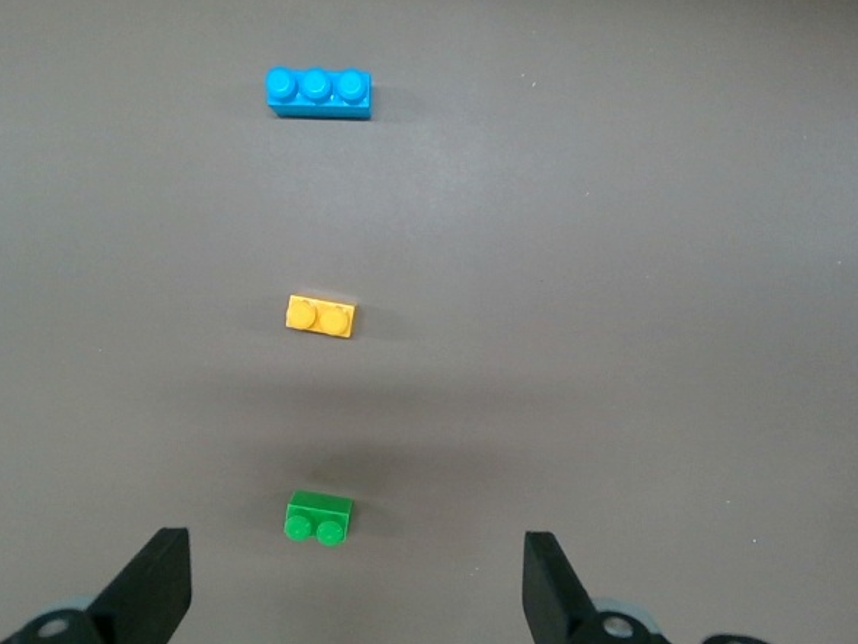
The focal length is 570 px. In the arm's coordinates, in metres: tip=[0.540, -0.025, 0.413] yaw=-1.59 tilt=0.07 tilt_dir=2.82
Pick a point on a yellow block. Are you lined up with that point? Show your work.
Yellow block: at (308, 314)
Spot straight below the gripper: (393, 328)
Offset right in the image ≈ -0.079 m
Offset up in the image ≈ 0.020 m
Image right, in the arm's axes = (cos(yaw), sin(yaw)) = (cos(-1.59), sin(-1.59)) = (-0.019, -1.000)
Image up, in the arm's axes = (-sin(yaw), cos(yaw)) = (1.000, -0.019)
Move = offset right * image right + offset up * image up = -0.079 * (-0.019, -1.000) + 0.020 * (1.000, -0.019) = (0.022, 0.079) m
Target = tip + move = (0.540, -0.025) + (0.022, 0.079) = (0.562, 0.054) m
Distance to move = sqrt(0.022^2 + 0.079^2) = 0.082 m
Lined up (within 0.02 m)? 0.082 >= 0.02, so no
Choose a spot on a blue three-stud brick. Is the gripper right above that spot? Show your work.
Blue three-stud brick: at (314, 92)
Spot straight below the gripper: (393, 328)
Offset right in the image ≈ -0.067 m
Offset up in the image ≈ 0.222 m
Image right, in the arm's axes = (cos(yaw), sin(yaw)) = (cos(-1.59), sin(-1.59)) = (-0.019, -1.000)
Image up, in the arm's axes = (-sin(yaw), cos(yaw)) = (1.000, -0.019)
Move = offset right * image right + offset up * image up = -0.067 * (-0.019, -1.000) + 0.222 * (1.000, -0.019) = (0.223, 0.063) m
Target = tip + move = (0.540, -0.025) + (0.223, 0.063) = (0.763, 0.038) m
Distance to move = sqrt(0.223^2 + 0.063^2) = 0.232 m
Lined up (within 0.02 m)? 0.232 >= 0.02, so no
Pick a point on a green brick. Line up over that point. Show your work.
Green brick: at (321, 516)
Spot straight below the gripper: (393, 328)
Offset right in the image ≈ -0.074 m
Offset up in the image ≈ -0.183 m
Image right, in the arm's axes = (cos(yaw), sin(yaw)) = (cos(-1.59), sin(-1.59)) = (-0.019, -1.000)
Image up, in the arm's axes = (-sin(yaw), cos(yaw)) = (1.000, -0.019)
Move = offset right * image right + offset up * image up = -0.074 * (-0.019, -1.000) + (-0.183) * (1.000, -0.019) = (-0.182, 0.077) m
Target = tip + move = (0.540, -0.025) + (-0.182, 0.077) = (0.358, 0.052) m
Distance to move = sqrt((-0.182)^2 + 0.077^2) = 0.198 m
Lined up before moving (within 0.02 m)? 0.198 >= 0.02, so no
